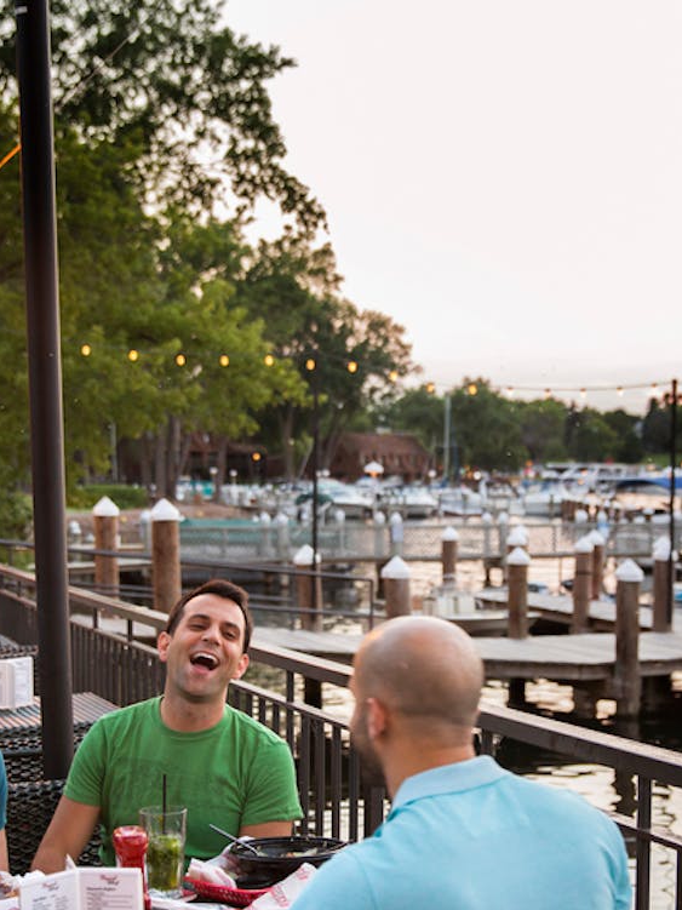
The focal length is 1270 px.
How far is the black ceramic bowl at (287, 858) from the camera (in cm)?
279.1
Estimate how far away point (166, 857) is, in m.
2.72
